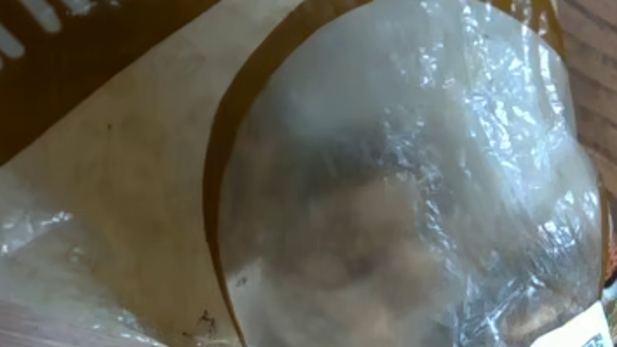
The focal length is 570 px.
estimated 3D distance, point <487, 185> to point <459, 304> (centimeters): 2.7
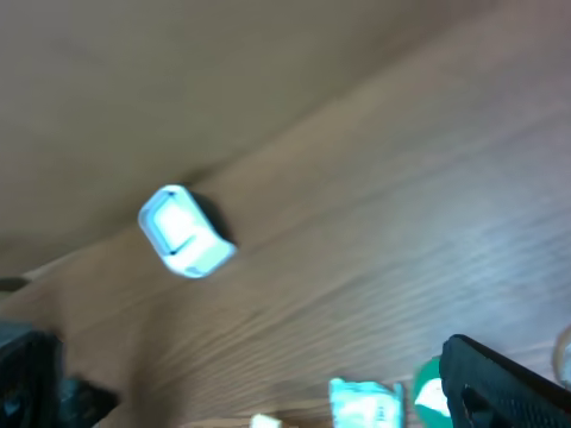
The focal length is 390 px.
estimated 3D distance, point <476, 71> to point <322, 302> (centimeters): 33.2
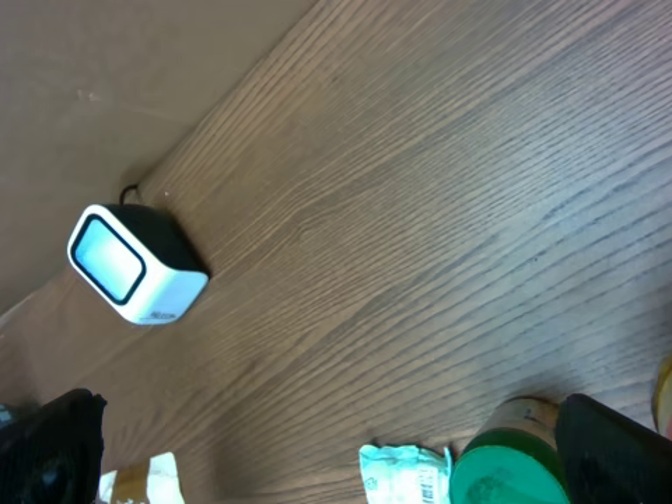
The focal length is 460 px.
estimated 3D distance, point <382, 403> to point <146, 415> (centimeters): 34.1
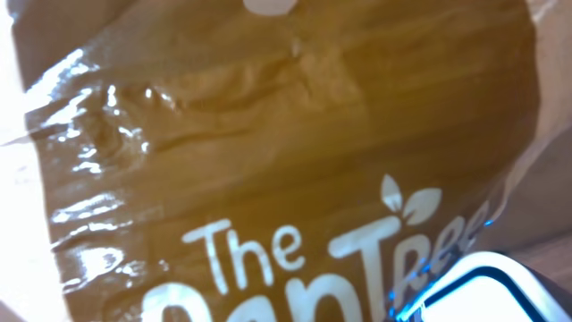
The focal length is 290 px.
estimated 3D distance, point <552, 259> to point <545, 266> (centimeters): 0.8
